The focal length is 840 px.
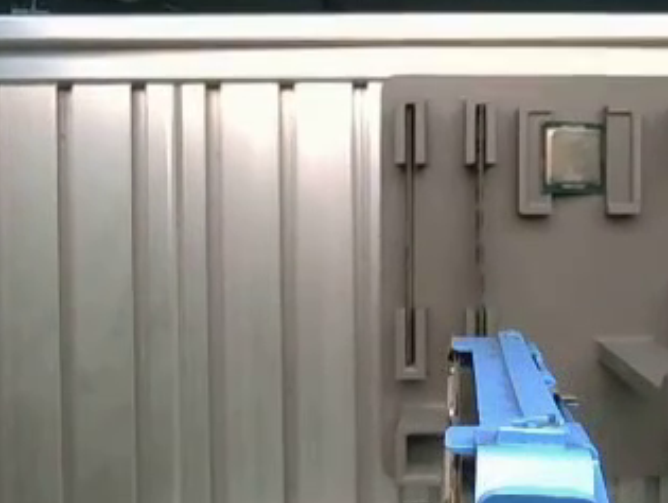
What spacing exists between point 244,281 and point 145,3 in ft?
3.241

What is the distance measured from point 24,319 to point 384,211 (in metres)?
0.205

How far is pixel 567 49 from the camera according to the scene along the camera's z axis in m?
0.444

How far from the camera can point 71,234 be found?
1.584 ft

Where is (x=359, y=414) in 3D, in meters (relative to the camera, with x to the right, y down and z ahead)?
(0.015, 0.090, 0.468)

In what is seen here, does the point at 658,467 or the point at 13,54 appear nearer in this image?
the point at 658,467

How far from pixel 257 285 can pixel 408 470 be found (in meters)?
0.129

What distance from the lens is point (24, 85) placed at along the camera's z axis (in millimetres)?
481

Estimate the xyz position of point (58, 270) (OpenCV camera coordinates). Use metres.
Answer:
(-0.147, 0.010, 0.484)

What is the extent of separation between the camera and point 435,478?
0.423 meters

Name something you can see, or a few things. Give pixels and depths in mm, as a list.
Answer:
- ribbed metal table [113, 336]: 483 mm
- disk [526, 493]: 109 mm
- grey holder plate [575, 270]: 440 mm

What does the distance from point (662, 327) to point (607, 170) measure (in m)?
0.091

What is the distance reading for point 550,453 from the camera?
115 millimetres

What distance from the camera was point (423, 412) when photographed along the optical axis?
0.442 m

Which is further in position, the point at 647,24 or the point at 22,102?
the point at 22,102

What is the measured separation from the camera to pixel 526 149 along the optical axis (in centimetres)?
43.1

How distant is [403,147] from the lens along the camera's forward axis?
1.399ft

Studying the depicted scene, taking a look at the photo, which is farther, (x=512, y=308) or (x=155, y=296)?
(x=155, y=296)
